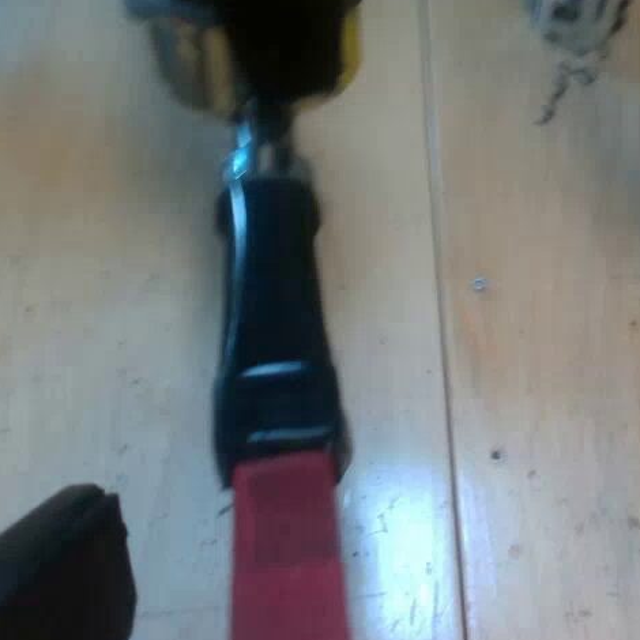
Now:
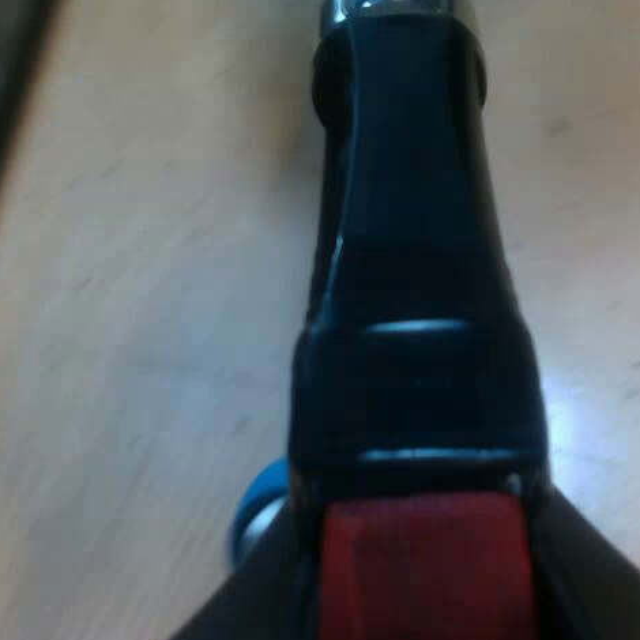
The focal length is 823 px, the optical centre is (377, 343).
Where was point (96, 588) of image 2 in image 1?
out of view
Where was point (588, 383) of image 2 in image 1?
hidden
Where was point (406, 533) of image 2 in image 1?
moved
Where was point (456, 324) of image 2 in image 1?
moved
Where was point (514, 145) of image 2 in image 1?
[209, 364]
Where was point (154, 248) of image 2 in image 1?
out of view
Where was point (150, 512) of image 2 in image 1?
out of view
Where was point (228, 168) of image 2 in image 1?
out of view
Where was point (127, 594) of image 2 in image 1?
out of view
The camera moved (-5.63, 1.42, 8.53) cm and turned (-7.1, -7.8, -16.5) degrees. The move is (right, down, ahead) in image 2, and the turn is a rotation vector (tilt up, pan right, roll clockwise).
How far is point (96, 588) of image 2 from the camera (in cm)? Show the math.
Match in image 1: out of view, so can't triangulate
Depth ≈ 22.0 cm
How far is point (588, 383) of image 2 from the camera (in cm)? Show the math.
Match in image 1: hidden, so can't triangulate
Depth ≈ 22.6 cm
